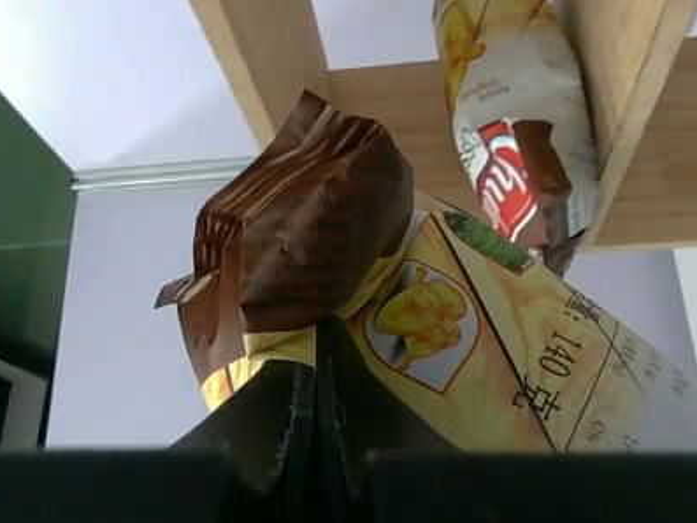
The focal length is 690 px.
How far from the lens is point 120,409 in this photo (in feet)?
3.358

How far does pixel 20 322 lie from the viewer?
230.7 centimetres

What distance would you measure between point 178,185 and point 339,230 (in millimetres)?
1070

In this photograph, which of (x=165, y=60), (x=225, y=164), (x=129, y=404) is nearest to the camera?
(x=165, y=60)

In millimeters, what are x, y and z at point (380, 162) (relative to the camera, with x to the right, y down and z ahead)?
(6, -20, 140)

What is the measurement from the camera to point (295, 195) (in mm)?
127

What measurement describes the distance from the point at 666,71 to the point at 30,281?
6.485 feet

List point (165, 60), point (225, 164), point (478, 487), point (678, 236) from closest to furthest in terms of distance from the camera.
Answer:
point (478, 487)
point (678, 236)
point (165, 60)
point (225, 164)

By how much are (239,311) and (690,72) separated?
0.607 metres

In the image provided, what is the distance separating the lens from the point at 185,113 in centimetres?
101.0

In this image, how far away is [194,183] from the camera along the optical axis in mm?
1148

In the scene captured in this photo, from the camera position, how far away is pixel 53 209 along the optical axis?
5.077ft

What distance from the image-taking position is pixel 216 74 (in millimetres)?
930

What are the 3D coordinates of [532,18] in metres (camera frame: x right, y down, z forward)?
(0.128, -0.169, 0.474)

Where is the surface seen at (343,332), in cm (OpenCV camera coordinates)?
(-0.1, 1.2, 12.3)

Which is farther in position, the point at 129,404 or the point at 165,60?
the point at 129,404

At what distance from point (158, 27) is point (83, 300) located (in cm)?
47.5

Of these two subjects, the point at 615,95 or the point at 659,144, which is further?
the point at 659,144

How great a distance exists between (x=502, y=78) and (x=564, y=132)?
0.058 m

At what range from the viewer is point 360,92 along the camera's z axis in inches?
25.34

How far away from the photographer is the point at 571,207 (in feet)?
1.420

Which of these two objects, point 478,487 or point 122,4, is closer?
point 478,487

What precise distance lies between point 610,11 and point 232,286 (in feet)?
1.191
